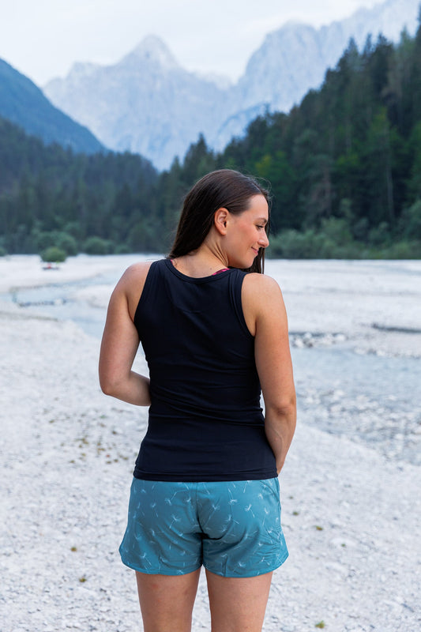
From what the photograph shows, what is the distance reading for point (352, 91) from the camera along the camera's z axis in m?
60.5

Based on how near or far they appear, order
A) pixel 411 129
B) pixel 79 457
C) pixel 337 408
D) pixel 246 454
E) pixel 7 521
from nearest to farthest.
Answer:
1. pixel 246 454
2. pixel 7 521
3. pixel 79 457
4. pixel 337 408
5. pixel 411 129

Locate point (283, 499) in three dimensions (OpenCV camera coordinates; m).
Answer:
(0.62, 1.58, 4.96)

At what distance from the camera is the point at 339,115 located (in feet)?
200

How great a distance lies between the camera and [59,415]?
7.16m

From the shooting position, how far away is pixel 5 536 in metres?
3.93

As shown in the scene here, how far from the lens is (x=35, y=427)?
6504 millimetres

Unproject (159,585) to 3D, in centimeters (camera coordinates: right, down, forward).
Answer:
(-14, 75, 161)

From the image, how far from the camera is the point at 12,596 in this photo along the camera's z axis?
3221 mm

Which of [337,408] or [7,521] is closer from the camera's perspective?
[7,521]

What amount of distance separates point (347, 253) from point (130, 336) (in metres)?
46.0

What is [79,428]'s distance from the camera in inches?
261

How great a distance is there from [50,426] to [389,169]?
50.7 m

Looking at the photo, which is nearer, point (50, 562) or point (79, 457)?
point (50, 562)

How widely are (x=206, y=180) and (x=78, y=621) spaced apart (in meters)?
2.54

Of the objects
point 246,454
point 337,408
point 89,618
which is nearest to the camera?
point 246,454

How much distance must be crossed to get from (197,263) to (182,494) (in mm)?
629

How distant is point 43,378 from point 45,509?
203 inches

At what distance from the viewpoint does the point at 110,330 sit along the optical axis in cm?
170

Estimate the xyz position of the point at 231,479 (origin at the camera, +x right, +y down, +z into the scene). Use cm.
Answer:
(5, 44, 155)

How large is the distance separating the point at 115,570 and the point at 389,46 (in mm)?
70250

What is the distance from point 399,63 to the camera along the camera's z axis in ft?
192

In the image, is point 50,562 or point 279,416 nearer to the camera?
point 279,416
